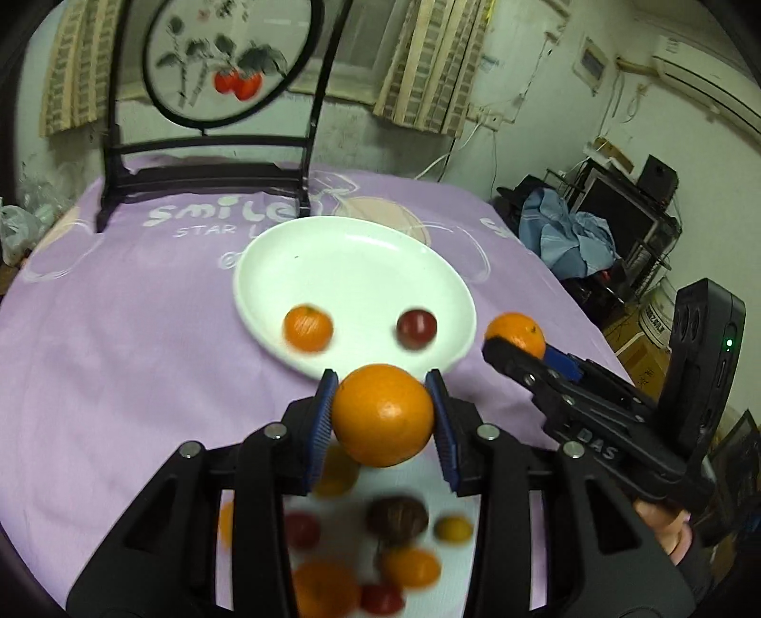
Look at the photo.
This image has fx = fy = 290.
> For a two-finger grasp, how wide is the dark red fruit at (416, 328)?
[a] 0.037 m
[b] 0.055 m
[a]
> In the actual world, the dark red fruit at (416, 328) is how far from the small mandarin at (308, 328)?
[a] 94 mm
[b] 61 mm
[a]
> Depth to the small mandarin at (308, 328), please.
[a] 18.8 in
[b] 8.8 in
[b]
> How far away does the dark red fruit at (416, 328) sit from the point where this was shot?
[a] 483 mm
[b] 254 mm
[b]
